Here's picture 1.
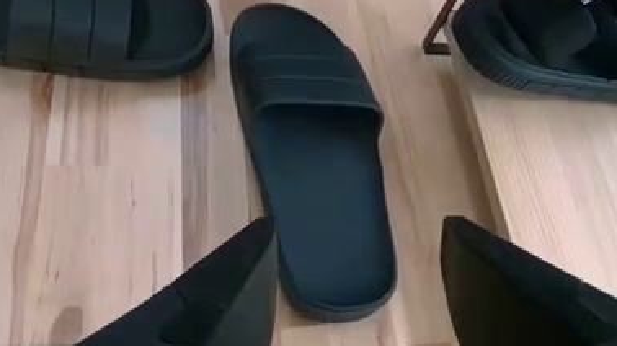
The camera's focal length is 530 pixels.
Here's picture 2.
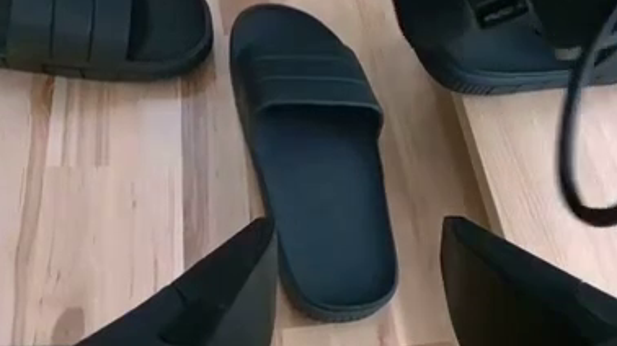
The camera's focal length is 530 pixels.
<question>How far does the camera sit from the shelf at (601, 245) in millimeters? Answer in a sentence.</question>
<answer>The distance from the camera to the shelf at (601, 245) is 347 millimetres.</answer>
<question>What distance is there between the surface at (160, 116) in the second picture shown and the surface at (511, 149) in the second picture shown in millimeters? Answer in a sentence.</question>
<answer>Going straight from the surface at (160, 116) in the second picture shown to the surface at (511, 149) in the second picture shown covers 251 millimetres.</answer>
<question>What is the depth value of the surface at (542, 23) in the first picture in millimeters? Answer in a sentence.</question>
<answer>Judging by eye, the surface at (542, 23) in the first picture is 344 millimetres from the camera.</answer>
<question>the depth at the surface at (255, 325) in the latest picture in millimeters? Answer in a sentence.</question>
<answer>The distance between the lens and the surface at (255, 325) in the latest picture is 82 millimetres.</answer>
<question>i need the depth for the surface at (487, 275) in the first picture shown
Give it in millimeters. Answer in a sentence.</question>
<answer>In camera coordinates, the surface at (487, 275) in the first picture shown has a depth of 84 millimetres.</answer>
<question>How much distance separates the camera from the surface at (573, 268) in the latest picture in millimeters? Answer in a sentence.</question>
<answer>From the lens, the surface at (573, 268) in the latest picture is about 336 millimetres away.</answer>
